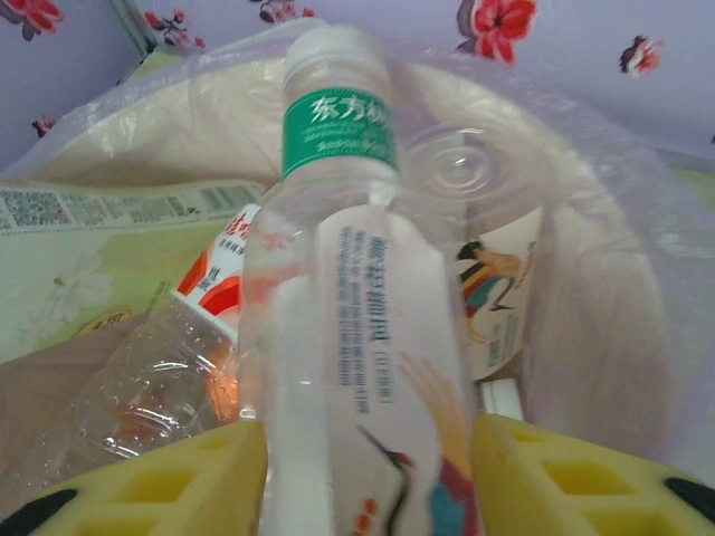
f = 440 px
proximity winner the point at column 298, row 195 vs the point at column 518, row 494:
point at column 518, row 494
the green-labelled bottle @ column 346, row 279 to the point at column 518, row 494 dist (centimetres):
6.2
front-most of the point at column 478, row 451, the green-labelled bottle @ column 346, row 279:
point at column 478, row 451
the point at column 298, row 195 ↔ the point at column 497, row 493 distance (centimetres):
9.2
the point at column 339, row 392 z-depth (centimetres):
9.8
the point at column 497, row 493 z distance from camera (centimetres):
7.6
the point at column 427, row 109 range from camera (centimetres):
19.6
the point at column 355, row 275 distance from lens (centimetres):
11.3
